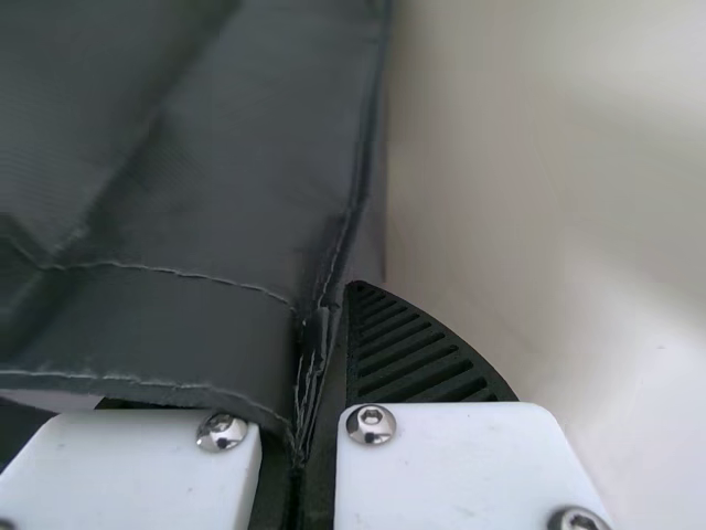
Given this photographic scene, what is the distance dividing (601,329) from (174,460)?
0.509 ft

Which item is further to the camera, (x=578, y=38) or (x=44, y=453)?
(x=578, y=38)

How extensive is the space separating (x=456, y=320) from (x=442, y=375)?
0.424ft

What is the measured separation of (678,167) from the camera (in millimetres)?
159

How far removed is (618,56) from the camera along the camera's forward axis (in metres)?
0.19

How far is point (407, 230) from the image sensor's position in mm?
250

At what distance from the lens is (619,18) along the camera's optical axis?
19.5 centimetres

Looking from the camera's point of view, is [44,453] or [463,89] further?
[463,89]

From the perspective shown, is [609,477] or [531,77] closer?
[609,477]

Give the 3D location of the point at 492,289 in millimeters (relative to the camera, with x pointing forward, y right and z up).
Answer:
(199, 64, -12)

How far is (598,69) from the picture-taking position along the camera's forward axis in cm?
19.5

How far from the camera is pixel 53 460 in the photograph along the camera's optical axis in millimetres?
61

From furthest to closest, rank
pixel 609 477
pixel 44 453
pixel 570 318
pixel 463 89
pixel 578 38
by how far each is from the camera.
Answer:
pixel 463 89
pixel 578 38
pixel 570 318
pixel 609 477
pixel 44 453

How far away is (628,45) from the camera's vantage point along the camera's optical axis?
18.7 cm

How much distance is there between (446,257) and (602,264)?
0.07 metres

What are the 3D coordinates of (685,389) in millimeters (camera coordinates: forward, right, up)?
(138, 107, -40)

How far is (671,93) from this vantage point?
16.9 centimetres

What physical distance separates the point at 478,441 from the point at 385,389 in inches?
0.82

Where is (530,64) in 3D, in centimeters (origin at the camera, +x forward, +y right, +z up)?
(22.3, 9.1, 10.3)

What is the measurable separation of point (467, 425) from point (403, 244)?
0.19 metres

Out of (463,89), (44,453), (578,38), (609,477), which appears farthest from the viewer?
(463,89)

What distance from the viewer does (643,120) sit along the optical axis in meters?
0.17

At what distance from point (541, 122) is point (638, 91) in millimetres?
41
